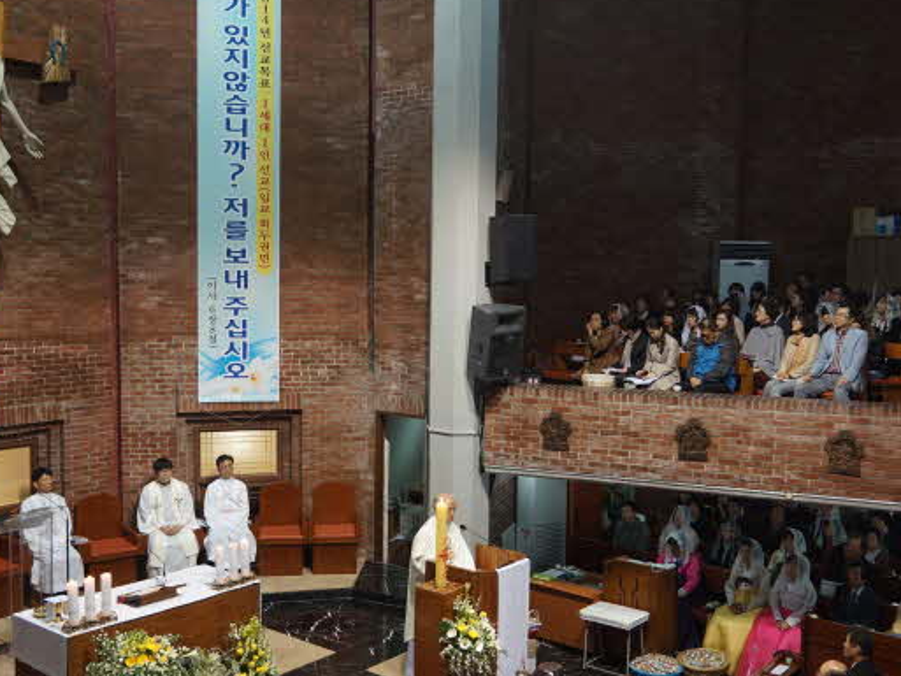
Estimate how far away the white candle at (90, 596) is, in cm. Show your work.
Edges: (89, 576), (90, 621)
Actual size ≈ 35.5 cm
Size in the image = sqrt((90 - 89)^2 + (621 - 576)^2) = 45 px
Focal length ≈ 950 px
Distance = focal length * actual size / size in the image = 950 * 35.5 / 45 = 749.4 cm
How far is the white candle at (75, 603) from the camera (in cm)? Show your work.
Edges: (74, 580), (74, 627)
Actual size ≈ 36.1 cm
Size in the image = 627 - 580 = 47 px
Distance = focal length * actual size / size in the image = 950 * 36.1 / 47 = 729.7 cm
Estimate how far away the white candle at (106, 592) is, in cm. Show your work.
Edges: (106, 571), (107, 617)
Actual size ≈ 36.5 cm
Size in the image = sqrt((107 - 106)^2 + (617 - 571)^2) = 46 px
Distance = focal length * actual size / size in the image = 950 * 36.5 / 46 = 753.8 cm
